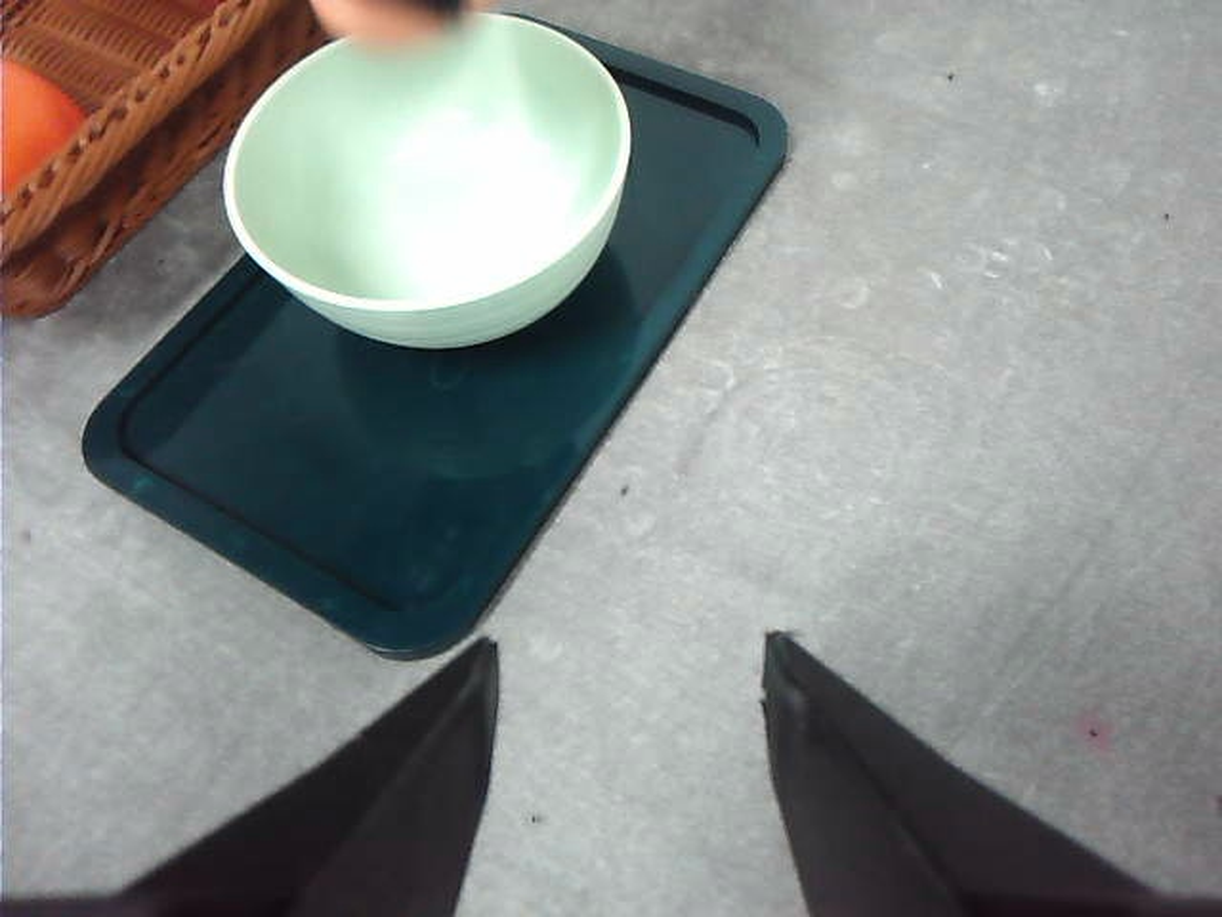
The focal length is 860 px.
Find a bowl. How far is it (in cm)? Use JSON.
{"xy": [430, 182], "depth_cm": 33.6}
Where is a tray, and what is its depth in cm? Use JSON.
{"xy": [442, 480], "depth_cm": 29.7}
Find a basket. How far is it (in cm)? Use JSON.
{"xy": [115, 134], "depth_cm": 30.2}
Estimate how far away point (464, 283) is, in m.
0.330
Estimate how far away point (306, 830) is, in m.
0.076
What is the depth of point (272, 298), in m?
0.337
